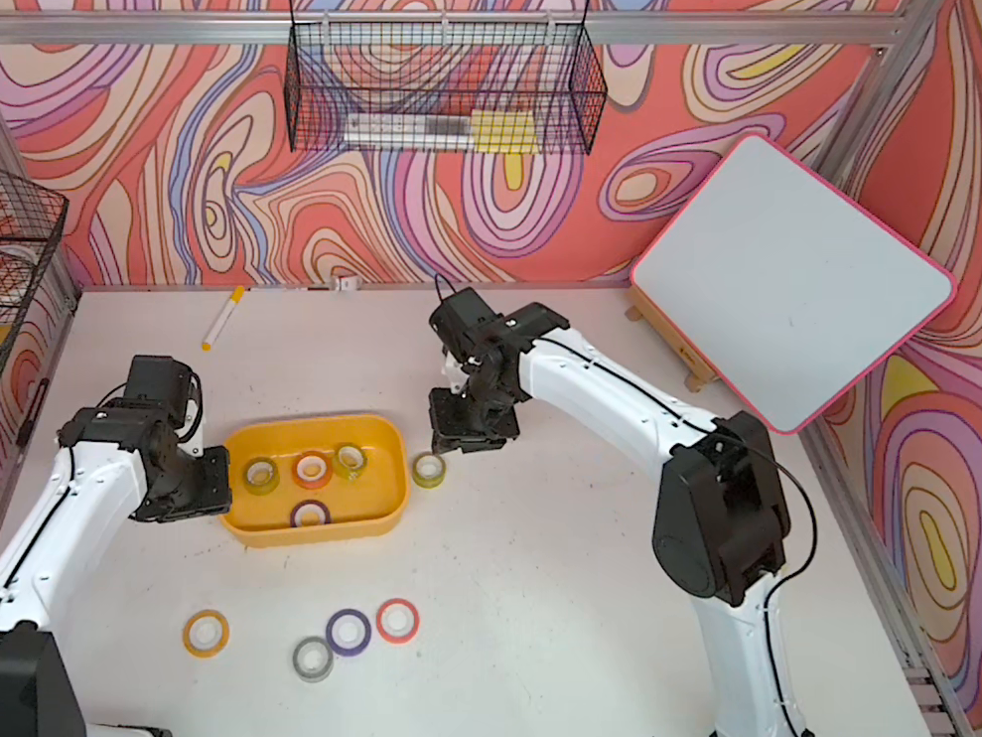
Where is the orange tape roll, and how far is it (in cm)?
(207, 633), 86.8 cm
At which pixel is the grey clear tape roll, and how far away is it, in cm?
(312, 658), 84.5 cm
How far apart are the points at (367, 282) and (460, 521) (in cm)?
48.2
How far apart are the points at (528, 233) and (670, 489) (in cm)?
71.3
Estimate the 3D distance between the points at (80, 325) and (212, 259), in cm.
24.3
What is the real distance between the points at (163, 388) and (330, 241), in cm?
57.1
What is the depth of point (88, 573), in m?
0.516
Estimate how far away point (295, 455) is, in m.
1.011
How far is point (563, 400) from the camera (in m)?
0.649
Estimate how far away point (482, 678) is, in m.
0.837
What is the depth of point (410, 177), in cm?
111.1
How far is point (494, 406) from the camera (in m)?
0.788
